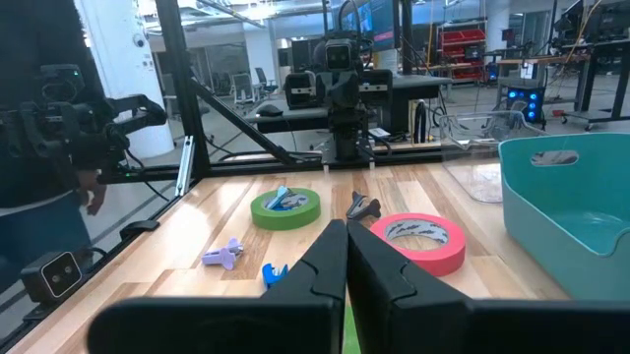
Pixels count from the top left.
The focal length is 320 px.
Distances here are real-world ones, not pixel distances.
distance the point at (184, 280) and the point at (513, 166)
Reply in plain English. The 3D distance between the point at (184, 280) and the point at (513, 166) comes to 0.462 metres.
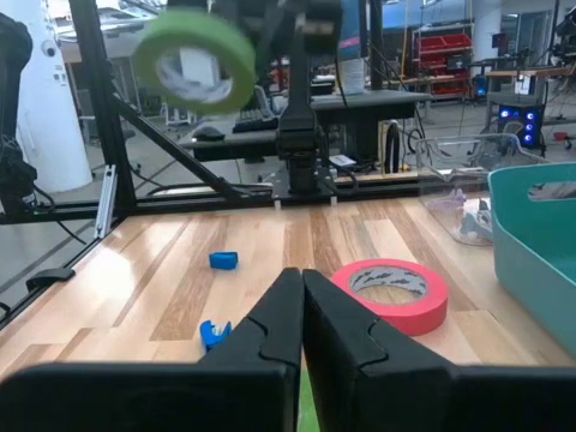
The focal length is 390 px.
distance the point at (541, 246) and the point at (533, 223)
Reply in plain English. The 3D distance between the point at (541, 246) and the point at (533, 223) comes to 0.031 metres.
